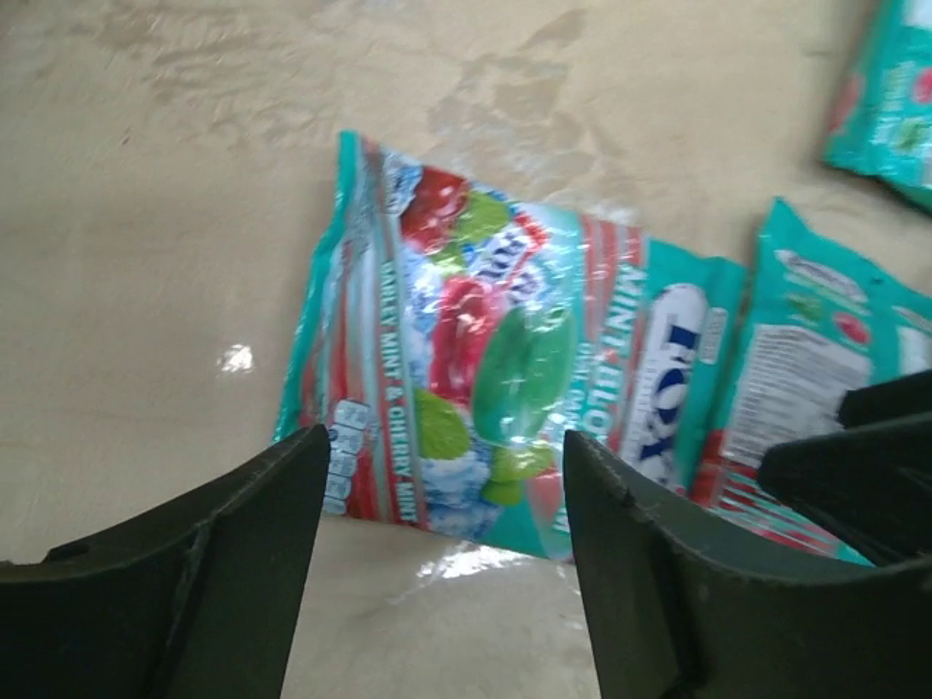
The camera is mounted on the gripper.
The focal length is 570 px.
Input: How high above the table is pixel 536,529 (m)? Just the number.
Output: 0.026
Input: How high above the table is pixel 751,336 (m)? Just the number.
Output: 0.017
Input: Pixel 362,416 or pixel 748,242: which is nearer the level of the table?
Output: pixel 748,242
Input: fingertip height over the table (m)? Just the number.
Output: 0.073
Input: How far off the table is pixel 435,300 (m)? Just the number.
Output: 0.037
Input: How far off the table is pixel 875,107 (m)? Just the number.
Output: 0.025
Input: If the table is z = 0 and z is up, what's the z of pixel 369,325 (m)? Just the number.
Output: 0.032
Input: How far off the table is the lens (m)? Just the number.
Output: 0.222
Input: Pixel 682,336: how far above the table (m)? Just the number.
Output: 0.033
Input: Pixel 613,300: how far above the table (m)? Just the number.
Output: 0.038
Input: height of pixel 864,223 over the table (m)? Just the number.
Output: 0.000
